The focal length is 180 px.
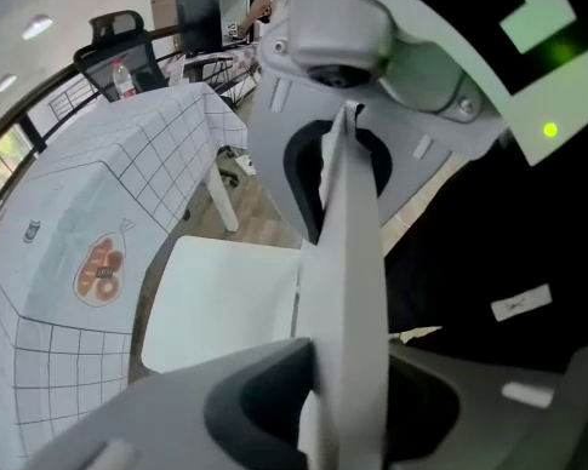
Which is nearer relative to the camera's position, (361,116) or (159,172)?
(361,116)

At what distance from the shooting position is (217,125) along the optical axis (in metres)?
0.621

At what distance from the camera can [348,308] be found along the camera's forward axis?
0.201ft

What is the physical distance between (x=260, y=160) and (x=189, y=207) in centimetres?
129.8

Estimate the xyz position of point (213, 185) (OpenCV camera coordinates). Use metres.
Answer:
(-0.343, -0.210, 0.760)

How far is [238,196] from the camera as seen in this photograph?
3.910ft

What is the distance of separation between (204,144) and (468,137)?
25.17 inches

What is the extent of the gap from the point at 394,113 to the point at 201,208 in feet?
4.246

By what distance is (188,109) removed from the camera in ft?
1.385

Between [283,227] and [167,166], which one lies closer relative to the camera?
[167,166]

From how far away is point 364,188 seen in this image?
93mm

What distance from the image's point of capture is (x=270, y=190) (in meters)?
0.110

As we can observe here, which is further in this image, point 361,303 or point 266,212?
point 266,212

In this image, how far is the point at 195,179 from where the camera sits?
1.733ft

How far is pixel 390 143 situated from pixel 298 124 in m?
0.043

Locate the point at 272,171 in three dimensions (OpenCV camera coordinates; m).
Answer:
(-0.012, -0.035, 0.099)

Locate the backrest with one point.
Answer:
(346, 288)

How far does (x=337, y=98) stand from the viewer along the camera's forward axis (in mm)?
66
